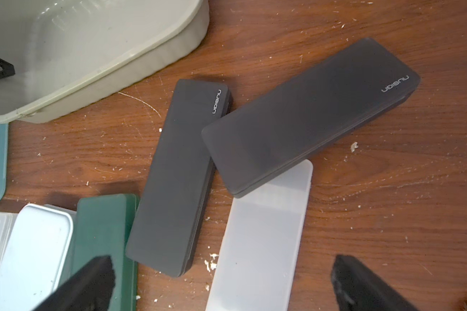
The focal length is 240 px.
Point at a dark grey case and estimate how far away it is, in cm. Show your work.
Pixel: (362, 82)
Endpoints: (216, 166), (399, 59)
Size in the image = √((399 - 216)² + (166 - 59)²) = 212 px
Physical size ≈ 18.9 cm
Distance = focal length × physical size / size in the image = 240 × 18.9 / 212 = 21.4 cm
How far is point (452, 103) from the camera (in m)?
0.23
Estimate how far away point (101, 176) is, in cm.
32.0
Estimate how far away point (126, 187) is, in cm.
30.4
